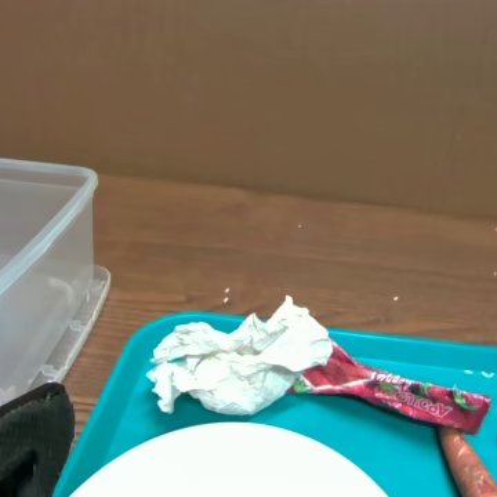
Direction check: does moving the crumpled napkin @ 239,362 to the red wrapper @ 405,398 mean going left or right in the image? right
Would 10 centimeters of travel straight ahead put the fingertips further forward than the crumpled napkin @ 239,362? no
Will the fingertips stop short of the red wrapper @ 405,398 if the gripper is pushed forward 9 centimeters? yes
